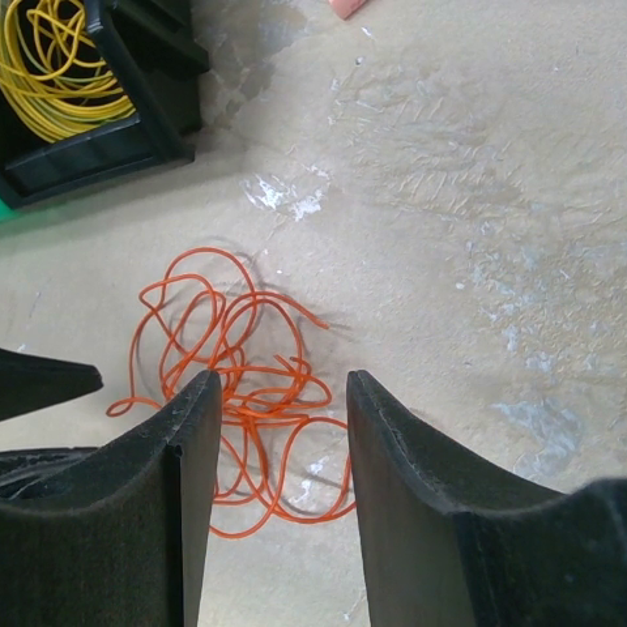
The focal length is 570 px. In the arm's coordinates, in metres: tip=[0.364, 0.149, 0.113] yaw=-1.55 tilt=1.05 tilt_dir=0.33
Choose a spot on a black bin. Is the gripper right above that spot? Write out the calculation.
Black bin: at (30, 169)
Spot straight below the gripper: (400, 373)
Gap right in the picture ≈ -0.177 m
Gap up in the picture ≈ 0.103 m
Picture right, in the arm's axes = (cos(yaw), sin(yaw)) = (cos(-1.55), sin(-1.55)) = (0.021, -1.000)
Picture up, in the arm's axes = (-sin(yaw), cos(yaw)) = (1.000, 0.021)
Move = gap right · picture right + gap up · picture up = -0.177 · (0.021, -1.000) + 0.103 · (1.000, 0.021) = (0.099, 0.179) m
New position = tip + move = (0.364, 0.149) + (0.099, 0.179) = (0.463, 0.328) m
Length of the move = √(0.099² + 0.179²) = 0.205 m
Lined up (within 0.02 m)? 0.205 ≥ 0.02, so no
